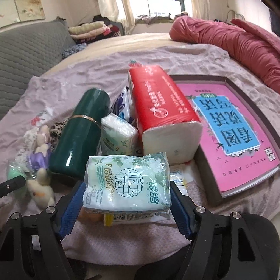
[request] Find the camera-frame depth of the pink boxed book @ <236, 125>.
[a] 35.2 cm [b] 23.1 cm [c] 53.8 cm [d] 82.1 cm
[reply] [b] 23.1 cm
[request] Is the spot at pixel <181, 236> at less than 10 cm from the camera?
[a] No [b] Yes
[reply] [a] No
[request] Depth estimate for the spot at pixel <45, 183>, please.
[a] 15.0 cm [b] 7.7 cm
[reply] [a] 15.0 cm
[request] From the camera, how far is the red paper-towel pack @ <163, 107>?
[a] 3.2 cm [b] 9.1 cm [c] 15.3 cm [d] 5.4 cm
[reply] [c] 15.3 cm
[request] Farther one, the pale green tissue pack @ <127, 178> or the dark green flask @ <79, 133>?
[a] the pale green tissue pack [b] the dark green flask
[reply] [b] the dark green flask
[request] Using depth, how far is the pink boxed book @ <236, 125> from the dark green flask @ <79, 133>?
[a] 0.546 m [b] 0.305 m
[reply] [b] 0.305 m
